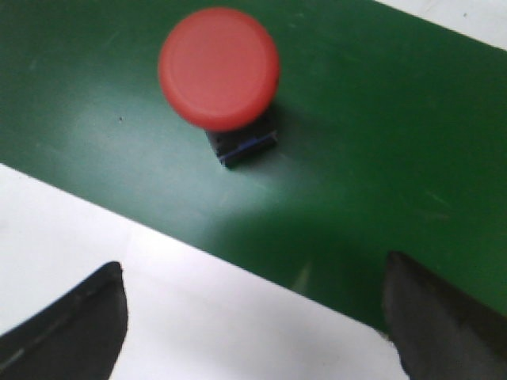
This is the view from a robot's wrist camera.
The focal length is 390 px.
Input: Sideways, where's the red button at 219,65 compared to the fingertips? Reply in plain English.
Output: The TCP must translate sideways to align with the red button at 219,65, by 1.2 cm left.
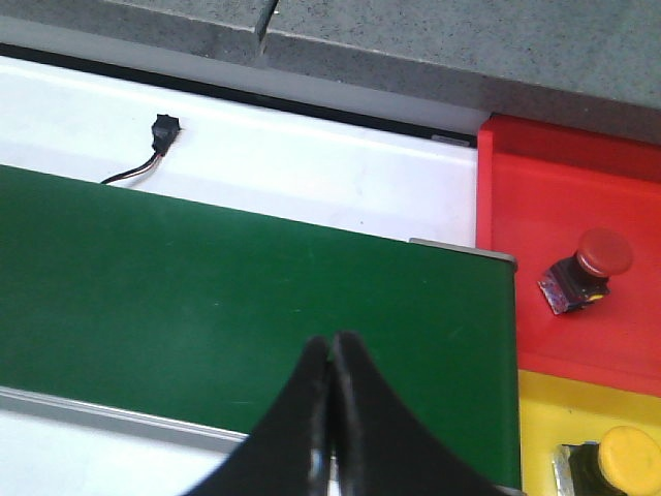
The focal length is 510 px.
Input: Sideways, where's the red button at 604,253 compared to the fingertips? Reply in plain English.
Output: The TCP must translate sideways to align with the red button at 604,253, by 19.3 cm right.
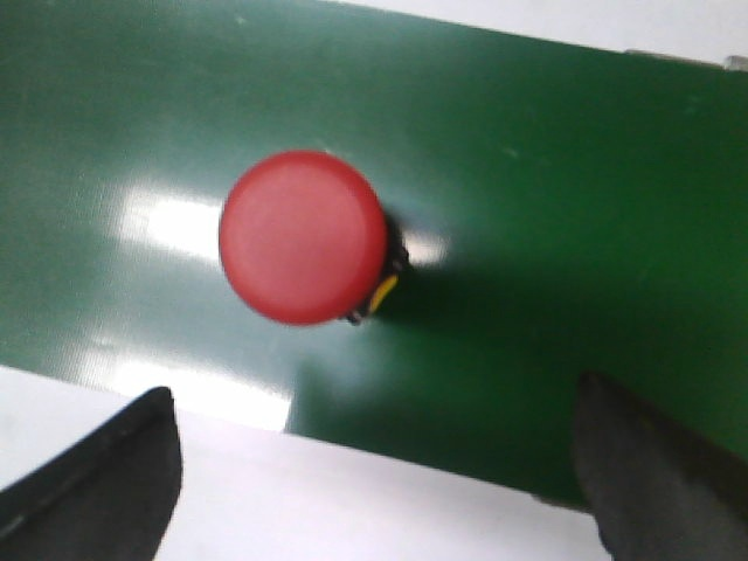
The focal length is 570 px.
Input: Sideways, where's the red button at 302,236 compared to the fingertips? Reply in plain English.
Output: The TCP must translate sideways to align with the red button at 302,236, by 1.6 cm left.
